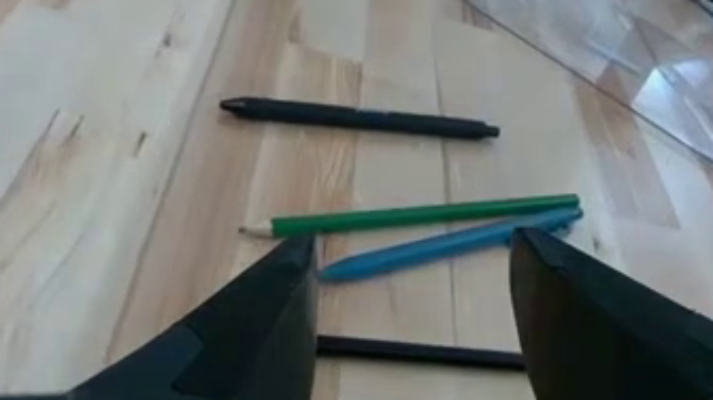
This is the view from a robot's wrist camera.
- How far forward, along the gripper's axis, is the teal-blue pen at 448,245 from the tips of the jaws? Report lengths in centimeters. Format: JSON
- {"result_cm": 16.5}
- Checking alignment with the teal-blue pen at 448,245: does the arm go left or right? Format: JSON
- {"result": "right"}
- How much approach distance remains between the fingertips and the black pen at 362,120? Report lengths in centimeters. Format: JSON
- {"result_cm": 22.9}
